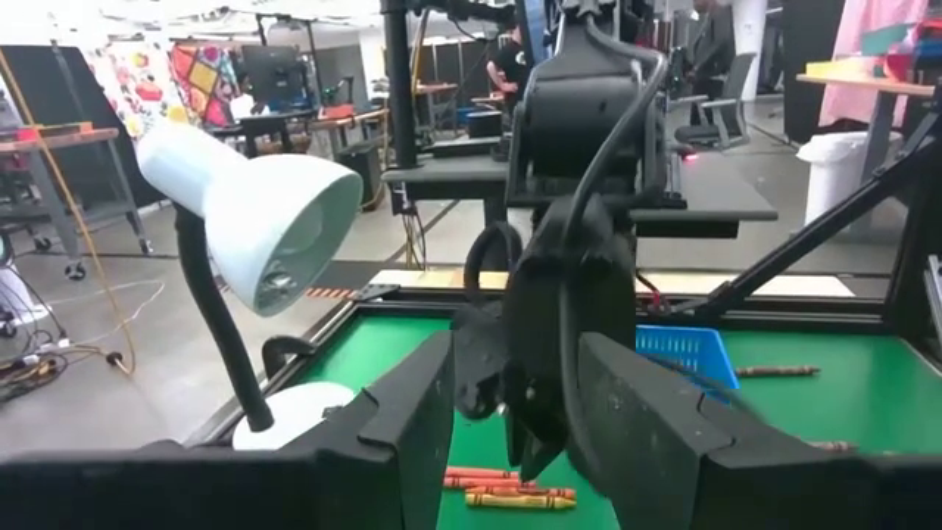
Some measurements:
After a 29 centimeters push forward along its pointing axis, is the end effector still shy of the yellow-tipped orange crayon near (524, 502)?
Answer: No
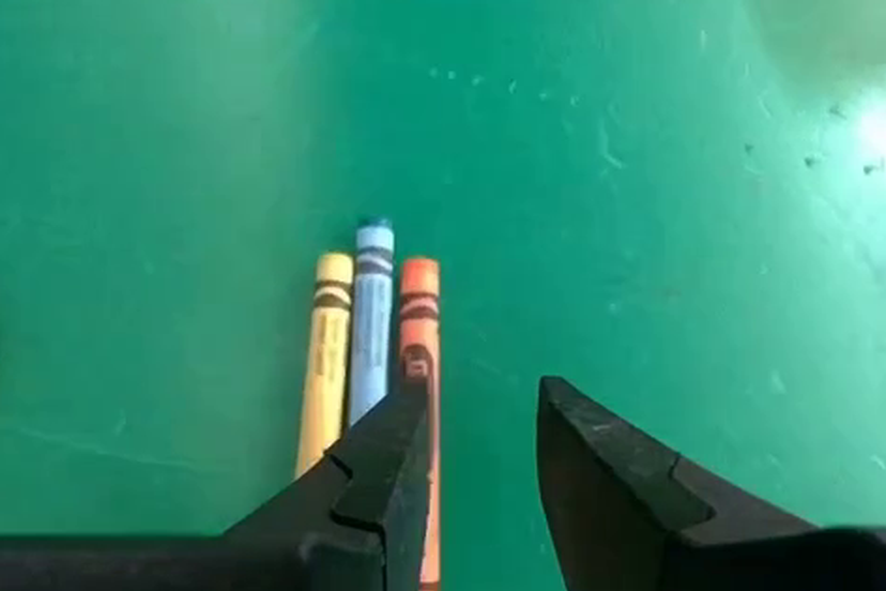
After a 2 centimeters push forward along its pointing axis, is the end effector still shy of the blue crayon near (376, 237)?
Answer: Yes
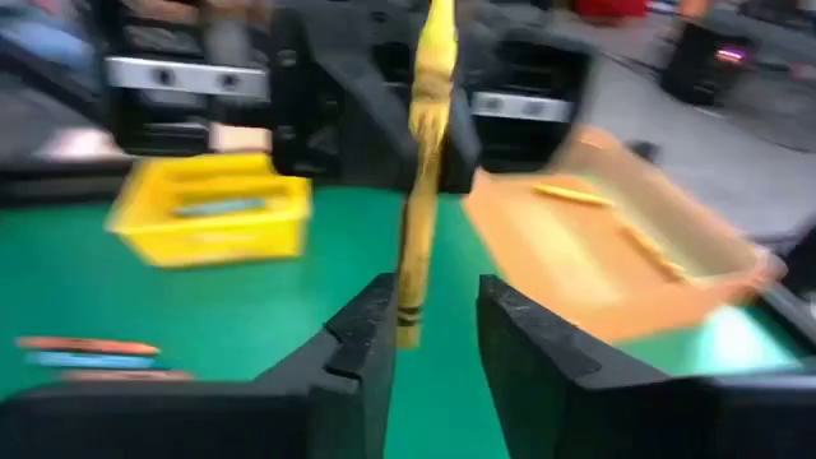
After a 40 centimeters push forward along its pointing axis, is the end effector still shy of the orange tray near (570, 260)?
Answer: No
